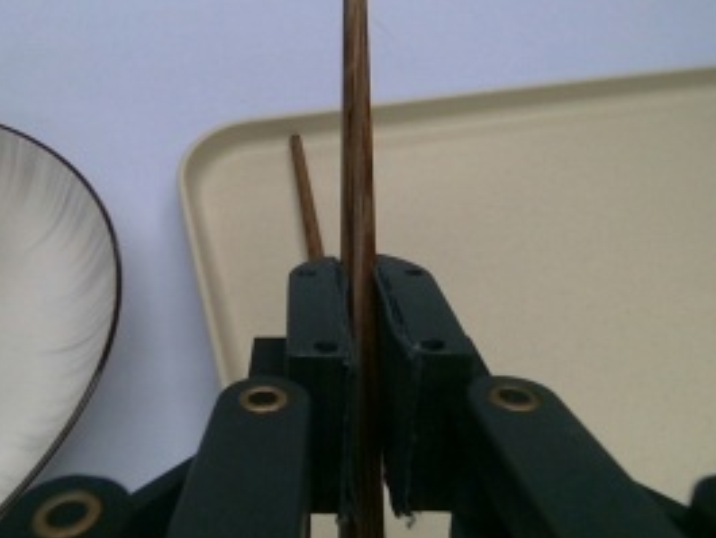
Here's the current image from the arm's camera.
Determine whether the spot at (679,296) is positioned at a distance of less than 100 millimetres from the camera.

No.

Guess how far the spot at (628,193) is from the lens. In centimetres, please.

26.9 centimetres.

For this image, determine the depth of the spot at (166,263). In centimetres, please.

21.0 centimetres.

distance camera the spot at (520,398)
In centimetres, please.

7.3 centimetres.

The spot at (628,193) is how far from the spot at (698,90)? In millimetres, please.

102 millimetres.

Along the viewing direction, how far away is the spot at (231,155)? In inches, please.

9.7 inches.

